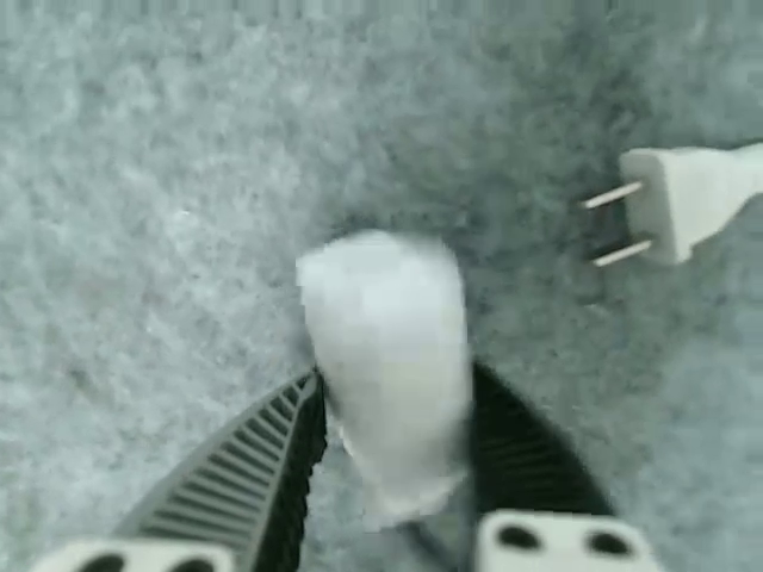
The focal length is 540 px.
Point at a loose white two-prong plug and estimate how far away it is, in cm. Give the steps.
Position in the image: (684, 201)
Edge pixels: (670, 149), (676, 264)
Apparent size = √((676 − 670)² + (264 − 149)²) = 115 px
Physical size ≈ 2.3 cm
Distance from the camera = focal length × physical size / apparent size = 540 × 2.3 / 115 = 10.8 cm
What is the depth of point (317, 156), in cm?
11.1
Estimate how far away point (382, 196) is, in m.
0.12
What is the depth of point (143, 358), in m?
0.12
